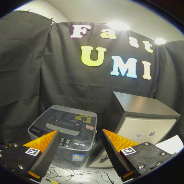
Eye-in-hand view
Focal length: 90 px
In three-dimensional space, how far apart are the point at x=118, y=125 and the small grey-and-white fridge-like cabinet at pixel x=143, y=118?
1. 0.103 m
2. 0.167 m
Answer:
1
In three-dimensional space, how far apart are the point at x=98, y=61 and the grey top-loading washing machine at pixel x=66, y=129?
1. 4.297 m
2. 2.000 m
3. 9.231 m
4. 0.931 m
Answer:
4
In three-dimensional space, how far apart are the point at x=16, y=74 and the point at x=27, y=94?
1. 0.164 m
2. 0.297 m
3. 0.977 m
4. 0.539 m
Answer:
2
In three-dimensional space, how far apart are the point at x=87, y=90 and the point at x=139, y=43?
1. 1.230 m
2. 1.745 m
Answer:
1
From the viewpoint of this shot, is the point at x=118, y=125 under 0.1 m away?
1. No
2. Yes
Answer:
1
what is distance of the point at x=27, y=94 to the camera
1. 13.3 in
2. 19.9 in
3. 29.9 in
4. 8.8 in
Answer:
3
